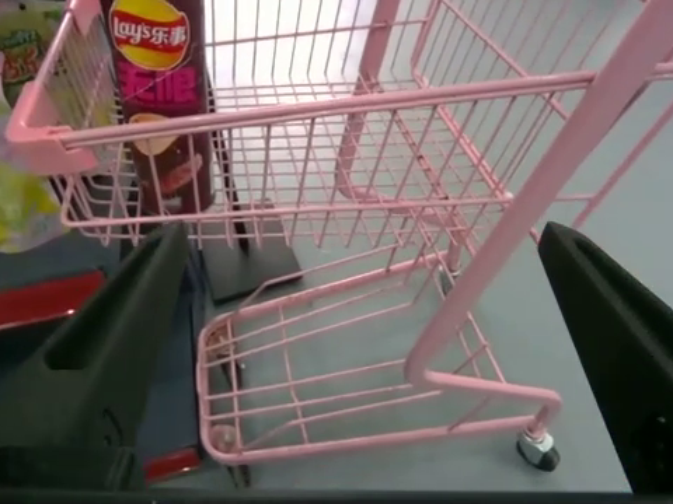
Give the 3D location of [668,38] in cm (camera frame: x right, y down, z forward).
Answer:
(19.4, -12.6, 27.4)

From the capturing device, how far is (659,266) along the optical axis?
122.7cm

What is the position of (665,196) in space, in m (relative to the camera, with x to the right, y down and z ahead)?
(0.980, -0.165, 1.394)

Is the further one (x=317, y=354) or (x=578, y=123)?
(x=317, y=354)

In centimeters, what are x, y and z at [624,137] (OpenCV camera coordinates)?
(97.0, -38.6, 157.1)

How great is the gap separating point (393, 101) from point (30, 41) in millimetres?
461

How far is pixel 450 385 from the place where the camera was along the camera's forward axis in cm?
59.4

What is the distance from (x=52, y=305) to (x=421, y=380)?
0.43m

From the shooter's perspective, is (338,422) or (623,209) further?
(623,209)

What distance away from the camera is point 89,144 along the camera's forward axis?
284 mm

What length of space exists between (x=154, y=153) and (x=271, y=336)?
0.66m

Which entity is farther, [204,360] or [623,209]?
[623,209]

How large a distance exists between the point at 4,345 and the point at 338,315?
0.62m

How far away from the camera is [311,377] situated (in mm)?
914

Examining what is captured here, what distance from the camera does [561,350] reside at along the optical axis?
99.6 cm

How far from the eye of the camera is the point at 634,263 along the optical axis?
1237 mm

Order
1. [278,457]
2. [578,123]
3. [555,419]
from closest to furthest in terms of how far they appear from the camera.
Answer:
[578,123], [278,457], [555,419]

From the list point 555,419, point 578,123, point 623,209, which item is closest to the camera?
point 578,123

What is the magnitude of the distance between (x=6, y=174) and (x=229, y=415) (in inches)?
19.95

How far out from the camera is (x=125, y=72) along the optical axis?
12.05 inches

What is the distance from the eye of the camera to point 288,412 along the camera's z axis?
2.791 feet

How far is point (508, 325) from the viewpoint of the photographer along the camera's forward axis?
103.2 cm

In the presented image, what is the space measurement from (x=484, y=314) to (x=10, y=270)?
89.6 cm
